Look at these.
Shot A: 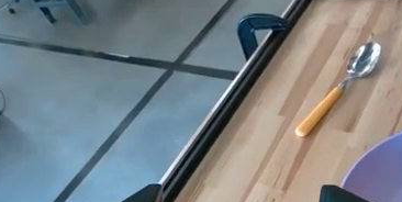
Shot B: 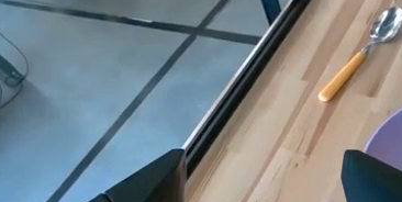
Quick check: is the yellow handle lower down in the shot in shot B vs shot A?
No

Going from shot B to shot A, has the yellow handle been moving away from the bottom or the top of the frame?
The top

